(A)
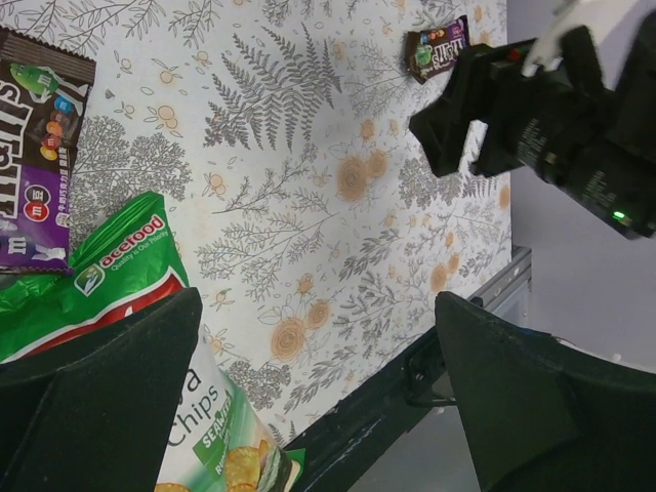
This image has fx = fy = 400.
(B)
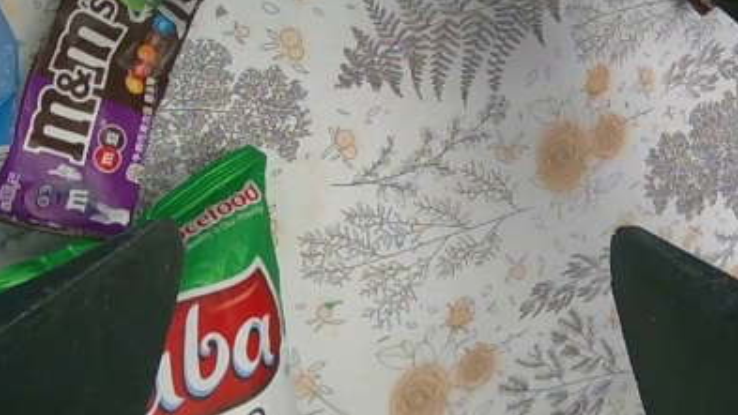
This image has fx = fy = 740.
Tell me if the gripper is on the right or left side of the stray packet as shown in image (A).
right

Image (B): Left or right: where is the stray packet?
left

